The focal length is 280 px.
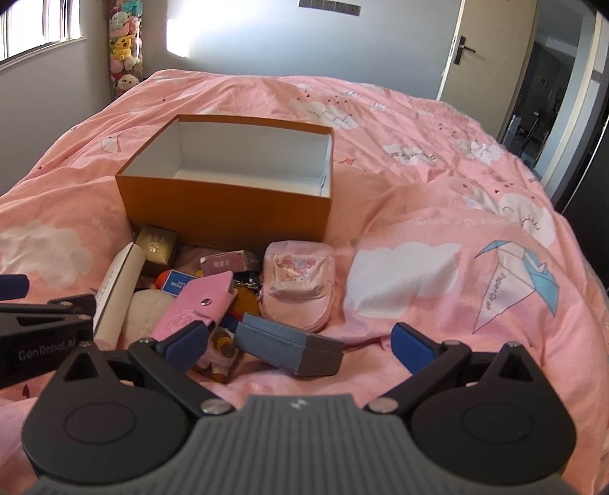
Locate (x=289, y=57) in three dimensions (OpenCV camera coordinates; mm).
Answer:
(-88, -1444, 1708)

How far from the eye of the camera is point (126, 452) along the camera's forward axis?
0.037m

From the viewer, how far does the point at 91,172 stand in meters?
0.387

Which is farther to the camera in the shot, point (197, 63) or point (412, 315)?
point (197, 63)

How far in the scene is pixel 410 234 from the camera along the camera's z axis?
13.43 inches

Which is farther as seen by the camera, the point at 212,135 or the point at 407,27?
the point at 407,27

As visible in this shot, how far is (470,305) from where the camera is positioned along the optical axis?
245 mm

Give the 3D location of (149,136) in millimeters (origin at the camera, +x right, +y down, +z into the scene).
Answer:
(-348, -273, 543)

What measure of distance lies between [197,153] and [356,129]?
0.495 meters

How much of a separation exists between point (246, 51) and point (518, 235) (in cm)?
213.1

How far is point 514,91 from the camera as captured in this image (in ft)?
5.298

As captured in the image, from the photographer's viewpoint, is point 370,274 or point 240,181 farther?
point 240,181

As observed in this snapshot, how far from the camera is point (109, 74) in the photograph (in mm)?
1479

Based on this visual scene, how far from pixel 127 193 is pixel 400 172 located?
581 mm

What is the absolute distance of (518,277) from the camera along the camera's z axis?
0.751 feet

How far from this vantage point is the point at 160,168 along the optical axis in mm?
443

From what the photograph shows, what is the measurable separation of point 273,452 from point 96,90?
7.844ft

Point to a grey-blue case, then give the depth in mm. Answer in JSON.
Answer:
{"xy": [289, 342], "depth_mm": 210}
